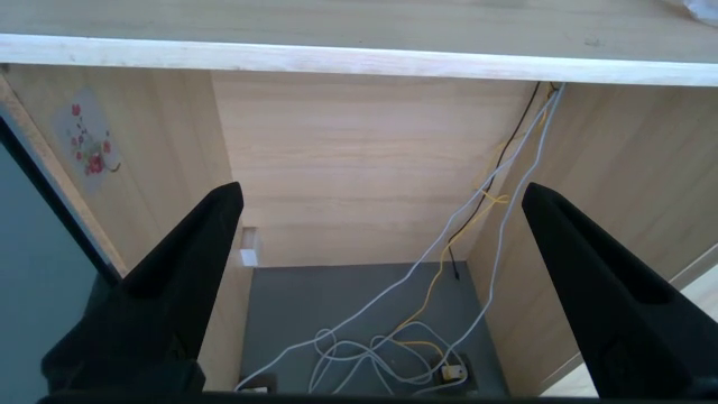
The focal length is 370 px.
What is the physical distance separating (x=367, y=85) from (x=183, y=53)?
575mm

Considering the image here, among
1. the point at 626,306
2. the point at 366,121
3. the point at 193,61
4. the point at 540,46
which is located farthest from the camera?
the point at 366,121

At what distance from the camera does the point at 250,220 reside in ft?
3.34

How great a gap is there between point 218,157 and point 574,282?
0.77 metres

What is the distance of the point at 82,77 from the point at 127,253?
19.1cm

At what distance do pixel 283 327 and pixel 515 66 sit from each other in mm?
988

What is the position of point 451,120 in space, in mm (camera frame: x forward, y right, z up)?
(860, 209, 211)

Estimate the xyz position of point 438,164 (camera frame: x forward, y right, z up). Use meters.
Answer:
(0.953, 0.197, 0.123)

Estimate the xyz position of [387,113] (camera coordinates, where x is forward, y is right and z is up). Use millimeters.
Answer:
(826, 61, 218)

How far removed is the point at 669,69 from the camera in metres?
0.27

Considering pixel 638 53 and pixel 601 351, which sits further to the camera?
pixel 638 53

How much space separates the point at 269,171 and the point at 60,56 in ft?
2.19

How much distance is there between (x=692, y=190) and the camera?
0.55 m

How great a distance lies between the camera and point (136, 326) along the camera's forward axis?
76mm

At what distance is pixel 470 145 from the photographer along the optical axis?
91.9cm

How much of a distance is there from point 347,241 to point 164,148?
686 mm

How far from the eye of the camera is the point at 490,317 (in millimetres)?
1118

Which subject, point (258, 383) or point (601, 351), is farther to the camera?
point (258, 383)

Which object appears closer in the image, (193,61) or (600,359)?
(600,359)

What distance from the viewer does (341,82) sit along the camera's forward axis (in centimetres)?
75.8

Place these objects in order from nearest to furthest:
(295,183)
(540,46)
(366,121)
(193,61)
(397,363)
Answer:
(193,61) < (540,46) < (366,121) < (295,183) < (397,363)

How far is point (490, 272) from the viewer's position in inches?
43.36

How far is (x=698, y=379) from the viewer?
6.8 centimetres
